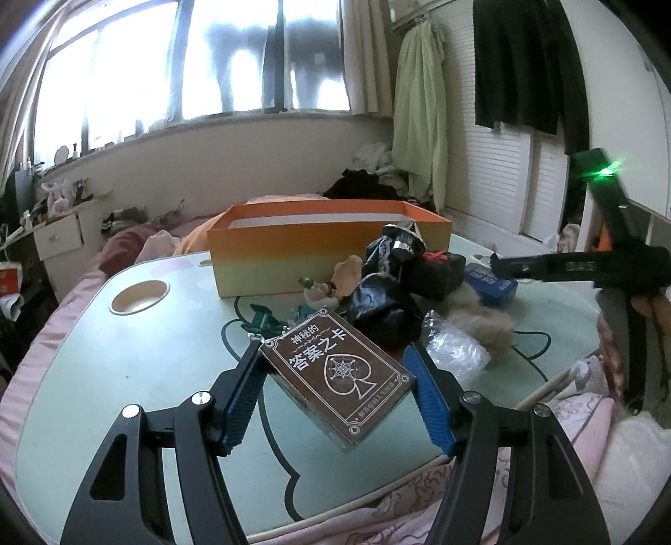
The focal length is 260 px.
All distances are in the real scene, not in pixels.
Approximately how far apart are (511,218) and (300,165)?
117.5 centimetres

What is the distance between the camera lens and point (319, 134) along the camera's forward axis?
1376 mm

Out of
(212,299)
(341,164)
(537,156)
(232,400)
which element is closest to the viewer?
(232,400)

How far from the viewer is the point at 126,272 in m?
0.280

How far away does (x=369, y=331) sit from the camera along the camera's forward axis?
0.162 m

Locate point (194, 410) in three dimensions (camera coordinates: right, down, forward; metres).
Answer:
(-0.043, 0.039, 0.063)

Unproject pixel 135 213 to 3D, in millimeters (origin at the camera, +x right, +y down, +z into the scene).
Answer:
(-1161, -389, 1126)

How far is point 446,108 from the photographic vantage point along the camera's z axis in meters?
1.002

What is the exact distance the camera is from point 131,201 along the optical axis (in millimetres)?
1138

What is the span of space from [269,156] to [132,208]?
88.1 cm

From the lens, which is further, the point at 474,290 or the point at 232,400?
the point at 474,290

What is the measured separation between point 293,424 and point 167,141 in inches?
63.80

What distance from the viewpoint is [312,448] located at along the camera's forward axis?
10.7cm

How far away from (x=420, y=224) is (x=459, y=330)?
12.1cm

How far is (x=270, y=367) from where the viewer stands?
0.096 metres

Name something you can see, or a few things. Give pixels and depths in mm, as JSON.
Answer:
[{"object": "brown card box", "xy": [338, 371], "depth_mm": 96}, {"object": "orange box", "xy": [327, 260], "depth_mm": 217}, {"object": "tabletop", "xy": [126, 369], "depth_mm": 134}]

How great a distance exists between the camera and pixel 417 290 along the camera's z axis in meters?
0.181

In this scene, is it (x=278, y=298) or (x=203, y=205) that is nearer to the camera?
(x=278, y=298)
